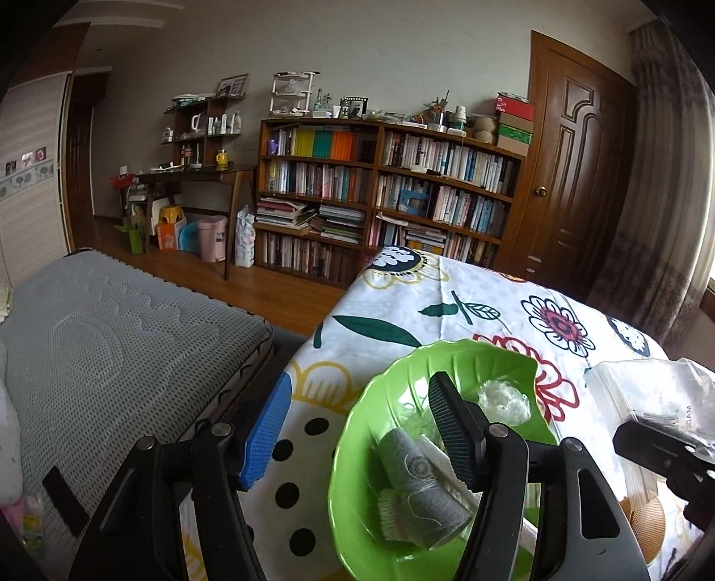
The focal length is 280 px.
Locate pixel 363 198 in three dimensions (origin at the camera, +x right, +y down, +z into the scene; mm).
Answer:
(29, -627, 1575)

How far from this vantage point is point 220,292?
1609 millimetres

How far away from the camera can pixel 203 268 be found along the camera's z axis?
183.8cm

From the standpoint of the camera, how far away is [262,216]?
1738mm

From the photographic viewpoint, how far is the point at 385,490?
5.95 inches

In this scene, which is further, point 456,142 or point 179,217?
point 179,217

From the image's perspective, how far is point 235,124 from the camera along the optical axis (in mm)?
1631

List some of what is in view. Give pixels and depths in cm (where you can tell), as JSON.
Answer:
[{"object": "green bowl", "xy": [352, 452], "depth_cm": 15.5}, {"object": "crinkled clear wad", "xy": [502, 401]}, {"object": "rolled grey cloth", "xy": [418, 482], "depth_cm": 14.0}]

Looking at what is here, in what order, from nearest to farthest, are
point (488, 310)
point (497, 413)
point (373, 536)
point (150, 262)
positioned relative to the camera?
point (373, 536) < point (497, 413) < point (488, 310) < point (150, 262)

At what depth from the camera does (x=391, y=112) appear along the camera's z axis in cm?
137.0

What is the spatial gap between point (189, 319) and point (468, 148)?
1.550 meters

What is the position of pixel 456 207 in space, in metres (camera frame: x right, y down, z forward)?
(0.566, -0.548, 1.438)

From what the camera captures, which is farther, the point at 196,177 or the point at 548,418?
the point at 196,177

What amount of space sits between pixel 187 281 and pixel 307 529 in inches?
76.55

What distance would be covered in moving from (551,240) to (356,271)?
4.427ft

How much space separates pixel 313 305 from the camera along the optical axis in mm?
1633

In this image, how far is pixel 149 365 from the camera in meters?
0.555

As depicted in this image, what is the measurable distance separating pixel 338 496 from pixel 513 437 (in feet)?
0.341
